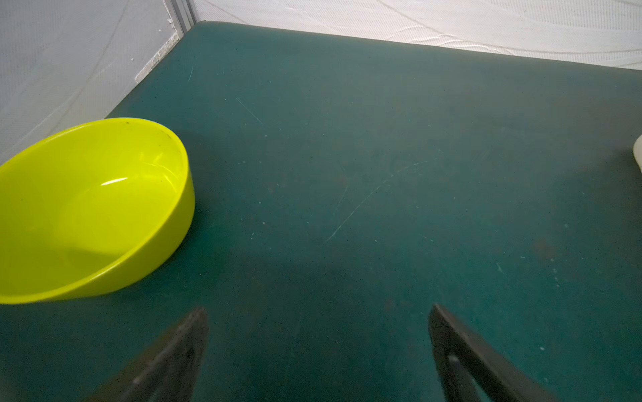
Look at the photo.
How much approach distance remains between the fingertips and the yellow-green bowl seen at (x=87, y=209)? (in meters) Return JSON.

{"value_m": 0.083}

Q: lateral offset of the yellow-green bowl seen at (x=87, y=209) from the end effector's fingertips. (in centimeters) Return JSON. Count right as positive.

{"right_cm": -17.2}

